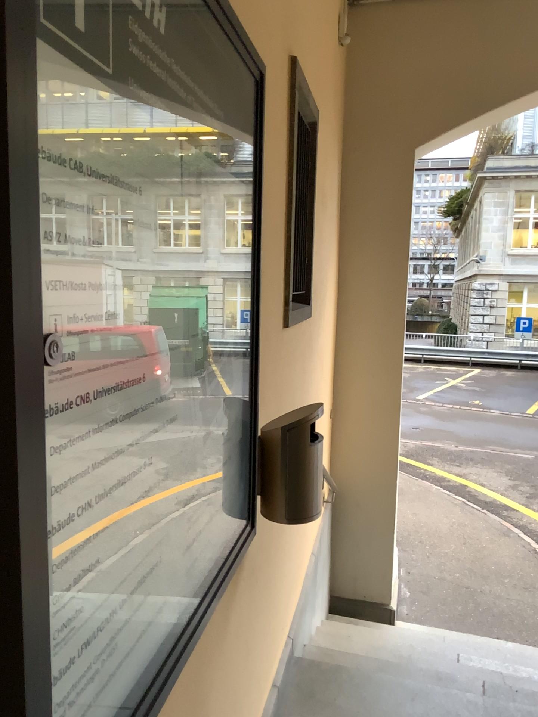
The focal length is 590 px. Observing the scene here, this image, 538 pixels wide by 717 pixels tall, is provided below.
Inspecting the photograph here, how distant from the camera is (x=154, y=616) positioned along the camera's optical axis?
907 mm

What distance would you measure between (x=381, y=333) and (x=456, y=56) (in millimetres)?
1796

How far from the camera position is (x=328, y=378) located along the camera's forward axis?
332 centimetres

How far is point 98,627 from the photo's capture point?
724 millimetres

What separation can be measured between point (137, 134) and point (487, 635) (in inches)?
172

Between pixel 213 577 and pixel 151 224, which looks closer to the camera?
pixel 151 224

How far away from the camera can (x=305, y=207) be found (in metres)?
2.73

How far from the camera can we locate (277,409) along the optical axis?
2049 millimetres

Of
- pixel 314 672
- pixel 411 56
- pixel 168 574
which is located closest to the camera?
pixel 168 574

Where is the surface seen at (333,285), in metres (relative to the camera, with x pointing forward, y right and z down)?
(4.04, 0.45, -0.44)

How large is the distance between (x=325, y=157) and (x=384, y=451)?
2111 millimetres

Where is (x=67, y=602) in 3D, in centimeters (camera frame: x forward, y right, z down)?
(65, -22, 27)

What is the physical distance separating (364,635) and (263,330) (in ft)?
7.51

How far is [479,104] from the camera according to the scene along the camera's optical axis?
368 cm

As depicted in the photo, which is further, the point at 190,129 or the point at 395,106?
the point at 395,106

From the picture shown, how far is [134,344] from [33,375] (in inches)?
10.8

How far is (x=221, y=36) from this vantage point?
3.64 ft

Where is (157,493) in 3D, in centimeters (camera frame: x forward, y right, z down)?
(90, -17, 22)

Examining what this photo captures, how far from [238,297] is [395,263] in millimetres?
2819

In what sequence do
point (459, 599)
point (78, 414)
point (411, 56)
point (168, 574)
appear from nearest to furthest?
point (78, 414) < point (168, 574) < point (411, 56) < point (459, 599)

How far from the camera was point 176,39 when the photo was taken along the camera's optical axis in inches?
37.7

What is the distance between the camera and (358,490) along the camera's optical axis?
163 inches
